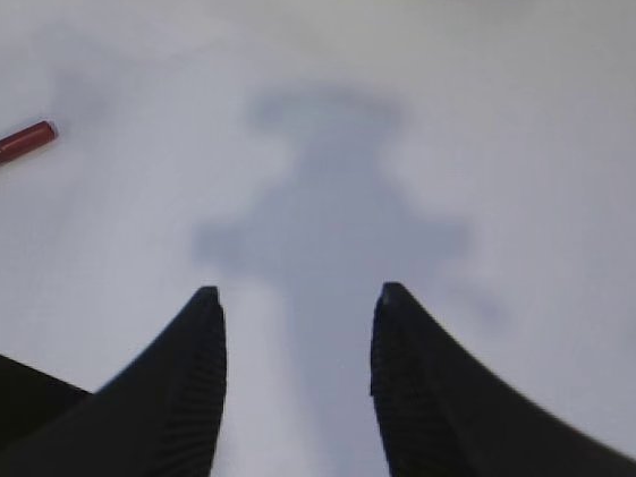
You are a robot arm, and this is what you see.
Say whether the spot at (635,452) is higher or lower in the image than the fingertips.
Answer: Lower.
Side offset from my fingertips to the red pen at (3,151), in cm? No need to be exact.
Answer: Left 18 cm.
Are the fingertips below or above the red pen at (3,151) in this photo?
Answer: Below.
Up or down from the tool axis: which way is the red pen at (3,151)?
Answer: Down.
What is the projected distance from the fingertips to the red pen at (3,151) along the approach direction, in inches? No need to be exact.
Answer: 9 in.
